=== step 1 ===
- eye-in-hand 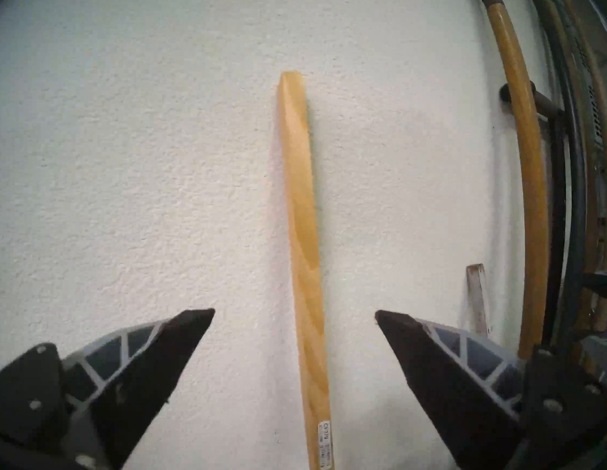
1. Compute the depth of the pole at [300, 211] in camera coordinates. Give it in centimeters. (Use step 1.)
21.4 cm
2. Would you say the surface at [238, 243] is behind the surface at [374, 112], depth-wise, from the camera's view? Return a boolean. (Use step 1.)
false
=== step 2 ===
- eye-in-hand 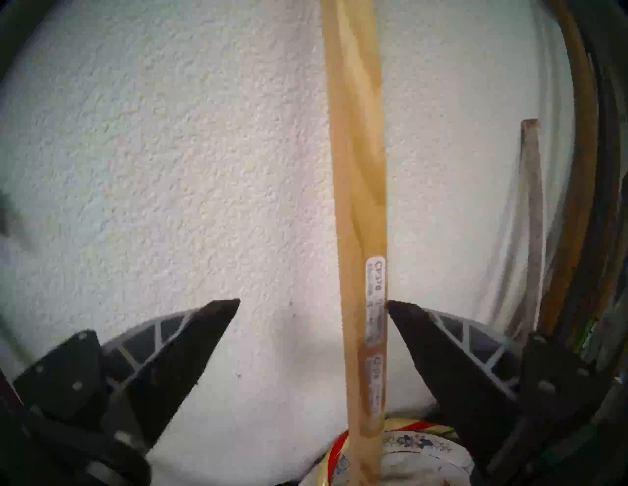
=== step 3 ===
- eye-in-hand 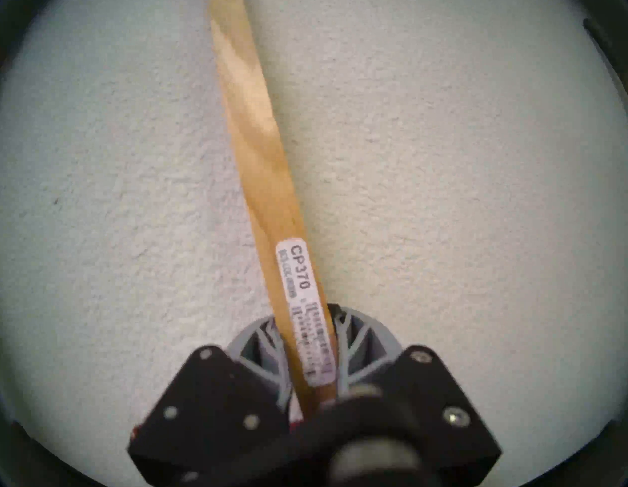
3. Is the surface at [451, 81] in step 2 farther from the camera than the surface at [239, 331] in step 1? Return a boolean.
false
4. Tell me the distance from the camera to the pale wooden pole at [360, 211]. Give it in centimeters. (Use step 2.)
10.6 cm
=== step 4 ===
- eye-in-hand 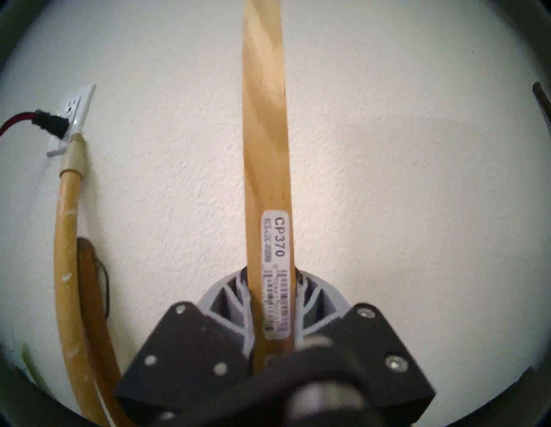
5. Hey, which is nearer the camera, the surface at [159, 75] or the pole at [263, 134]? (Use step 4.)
the pole at [263, 134]
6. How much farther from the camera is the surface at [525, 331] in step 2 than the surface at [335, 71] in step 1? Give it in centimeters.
5.1 cm
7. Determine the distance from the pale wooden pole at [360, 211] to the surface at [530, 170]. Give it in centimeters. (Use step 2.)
30.3 cm
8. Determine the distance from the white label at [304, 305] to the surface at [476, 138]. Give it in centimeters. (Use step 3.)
16.3 cm
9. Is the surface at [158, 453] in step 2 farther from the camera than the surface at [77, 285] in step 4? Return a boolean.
true
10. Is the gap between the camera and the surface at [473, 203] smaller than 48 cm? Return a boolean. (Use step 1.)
true
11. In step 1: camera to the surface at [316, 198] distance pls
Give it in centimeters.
26.4 cm
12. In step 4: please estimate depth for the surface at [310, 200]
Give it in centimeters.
23.1 cm
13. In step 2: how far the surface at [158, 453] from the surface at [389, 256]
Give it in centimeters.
33.4 cm
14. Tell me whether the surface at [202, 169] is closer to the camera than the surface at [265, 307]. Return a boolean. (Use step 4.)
false
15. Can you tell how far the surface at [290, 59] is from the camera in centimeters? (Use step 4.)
26.4 cm
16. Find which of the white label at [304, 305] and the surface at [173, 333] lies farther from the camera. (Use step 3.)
the surface at [173, 333]
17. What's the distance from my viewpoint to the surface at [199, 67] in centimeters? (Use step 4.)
26.0 cm
